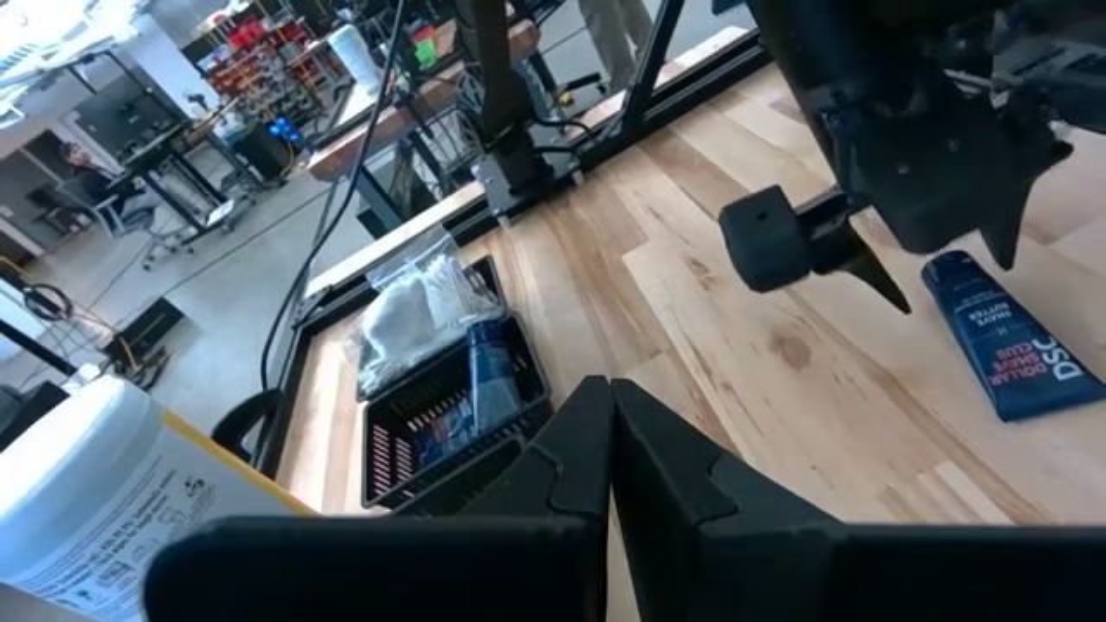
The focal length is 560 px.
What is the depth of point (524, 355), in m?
0.44
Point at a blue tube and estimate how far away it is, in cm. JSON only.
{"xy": [1039, 382], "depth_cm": 27.5}
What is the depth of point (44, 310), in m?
3.61
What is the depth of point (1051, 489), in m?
0.25
